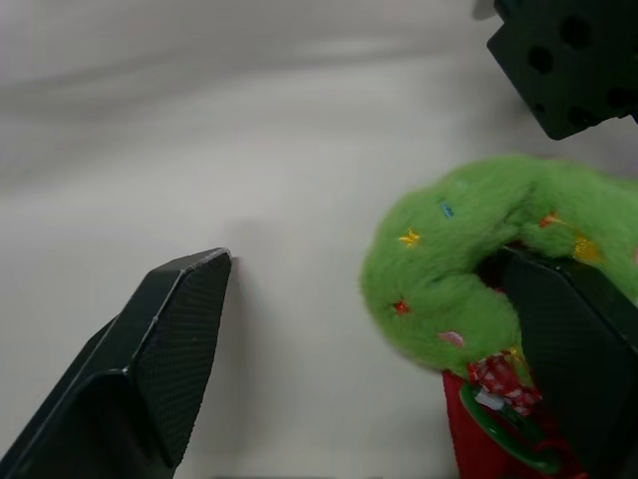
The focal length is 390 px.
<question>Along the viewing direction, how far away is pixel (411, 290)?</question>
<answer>It's 0.095 m away.</answer>
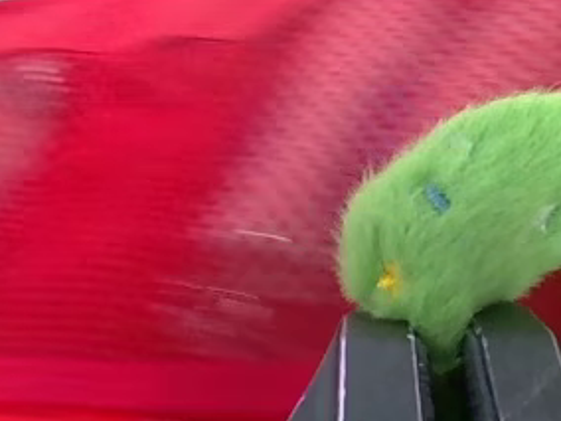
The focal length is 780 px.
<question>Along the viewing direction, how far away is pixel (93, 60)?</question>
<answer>It's 0.218 m away.</answer>
